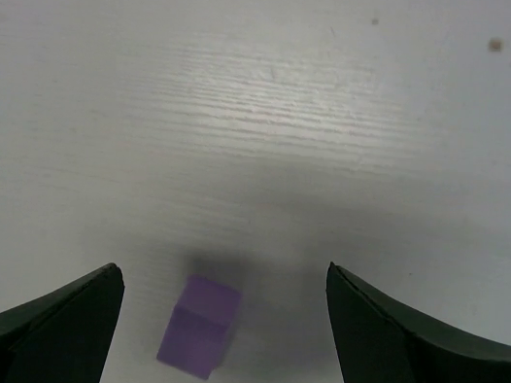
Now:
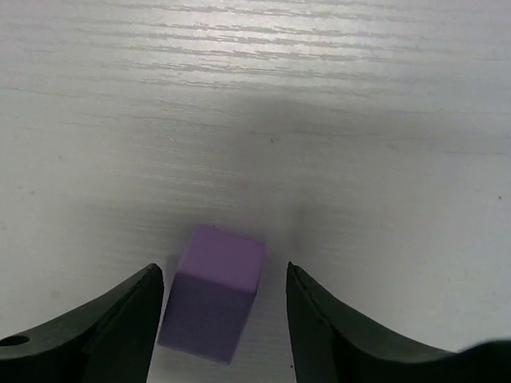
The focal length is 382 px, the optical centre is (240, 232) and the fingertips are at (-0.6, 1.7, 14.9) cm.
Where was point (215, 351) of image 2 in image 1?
[196, 368]
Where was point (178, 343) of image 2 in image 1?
[171, 359]
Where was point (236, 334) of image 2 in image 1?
[212, 357]
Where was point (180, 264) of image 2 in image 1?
[177, 300]
